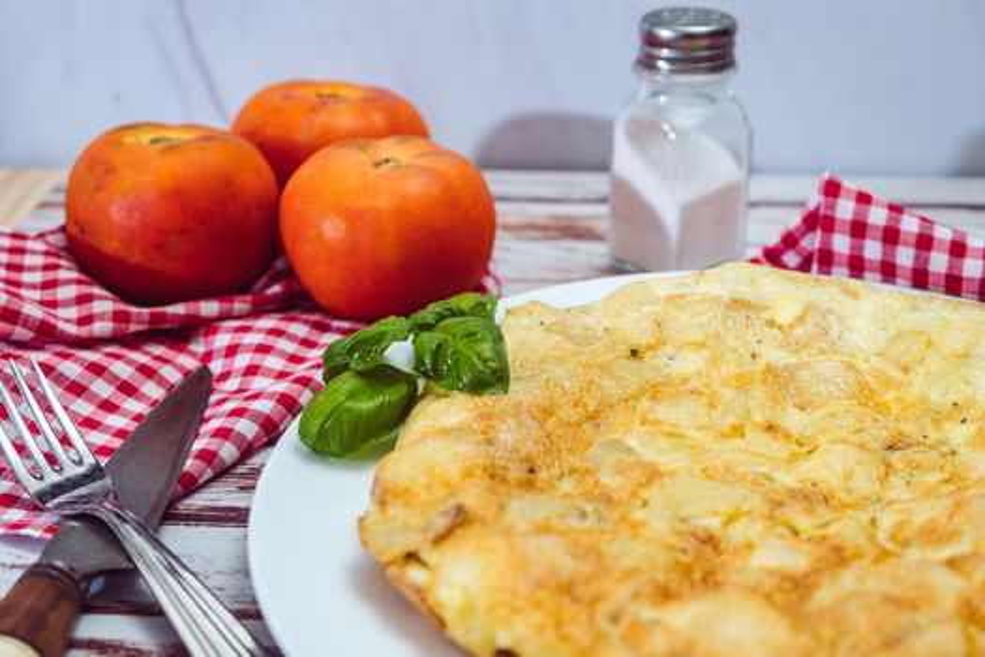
**Tell me how far into the scene the salt shaker metal lid @ <687, 40> sits, measured from the camera. Reply in plain English.**
The camera sees the salt shaker metal lid @ <687, 40> at a depth of 734 millimetres.

**The salt shaker metal lid @ <687, 40>, length end to end? Reply in plain English.**
The real-world length of the salt shaker metal lid @ <687, 40> comes to approximately 38 millimetres.

**How wide is the green basil leaf @ <357, 410>, for grasping purposes? Reply in plain English.**
The physical width of the green basil leaf @ <357, 410> comes out to 24 millimetres.

